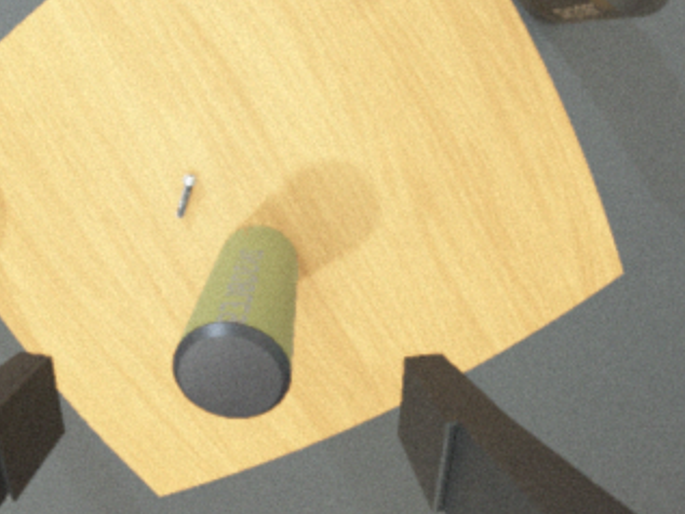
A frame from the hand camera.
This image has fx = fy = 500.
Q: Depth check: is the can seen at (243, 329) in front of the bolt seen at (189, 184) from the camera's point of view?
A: yes
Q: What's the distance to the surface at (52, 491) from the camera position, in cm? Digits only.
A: 42.0
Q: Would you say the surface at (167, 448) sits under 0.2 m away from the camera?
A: no
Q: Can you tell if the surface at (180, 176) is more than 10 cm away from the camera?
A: yes
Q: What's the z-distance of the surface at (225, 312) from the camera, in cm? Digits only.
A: 20.8
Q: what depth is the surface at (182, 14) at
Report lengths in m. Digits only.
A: 0.265
